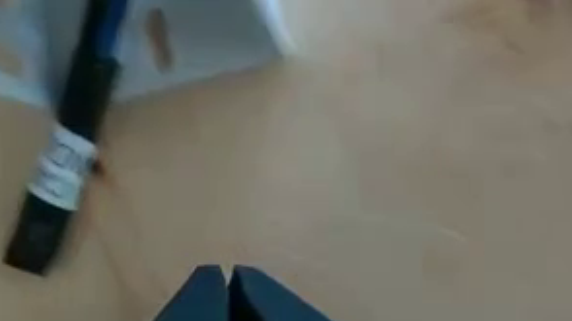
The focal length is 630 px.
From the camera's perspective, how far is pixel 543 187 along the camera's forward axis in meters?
0.12

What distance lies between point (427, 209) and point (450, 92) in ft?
0.07

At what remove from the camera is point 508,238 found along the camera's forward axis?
0.393 ft

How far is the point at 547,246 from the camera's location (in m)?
0.12

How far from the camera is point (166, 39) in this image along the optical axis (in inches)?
5.17

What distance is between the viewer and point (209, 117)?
12.9cm

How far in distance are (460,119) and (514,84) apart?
1.1 centimetres

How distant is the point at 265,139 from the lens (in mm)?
127

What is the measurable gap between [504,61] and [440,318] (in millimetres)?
48

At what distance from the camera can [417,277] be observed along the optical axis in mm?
121

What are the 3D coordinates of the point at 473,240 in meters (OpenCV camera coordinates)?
(0.033, 0.015, 0.121)

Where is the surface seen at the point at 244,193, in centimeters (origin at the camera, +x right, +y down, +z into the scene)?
(-0.9, 0.7, 12.7)

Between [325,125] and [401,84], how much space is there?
16 mm

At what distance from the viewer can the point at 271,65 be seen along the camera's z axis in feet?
0.42

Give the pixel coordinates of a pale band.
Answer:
(71,156)
